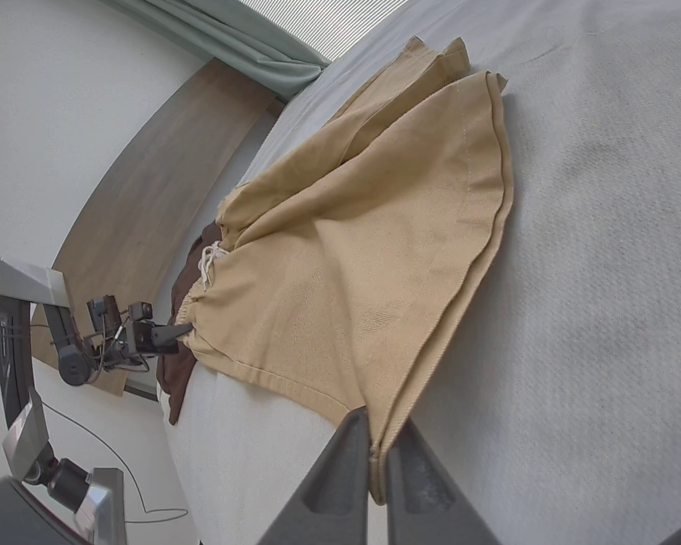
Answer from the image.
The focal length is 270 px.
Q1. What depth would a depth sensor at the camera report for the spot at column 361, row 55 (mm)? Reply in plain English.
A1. Approximately 576 mm.

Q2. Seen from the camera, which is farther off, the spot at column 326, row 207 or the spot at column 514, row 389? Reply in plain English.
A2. The spot at column 326, row 207 is the farther one.

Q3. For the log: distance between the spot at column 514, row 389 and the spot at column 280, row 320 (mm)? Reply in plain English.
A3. Estimated: 163 mm.

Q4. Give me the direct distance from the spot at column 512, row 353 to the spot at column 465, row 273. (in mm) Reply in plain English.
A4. About 34 mm.

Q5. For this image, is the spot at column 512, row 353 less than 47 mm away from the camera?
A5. no

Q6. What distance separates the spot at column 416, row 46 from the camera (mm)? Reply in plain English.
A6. It's about 281 mm away.

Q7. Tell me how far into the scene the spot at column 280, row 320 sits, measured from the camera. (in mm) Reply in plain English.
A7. That's 200 mm.

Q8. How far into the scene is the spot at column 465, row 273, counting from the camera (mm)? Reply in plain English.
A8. 94 mm from the camera.

